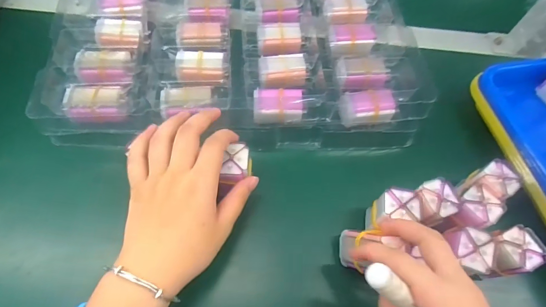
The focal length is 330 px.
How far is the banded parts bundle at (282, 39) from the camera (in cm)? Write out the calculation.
Endpoints: (257, 39), (301, 39)
Physical size ≈ 5.6 cm
Apparent size = 301 - 257 = 44 px
Depth = focal length · physical size / apparent size = 330 · 5.6 / 44 = 42.0 cm
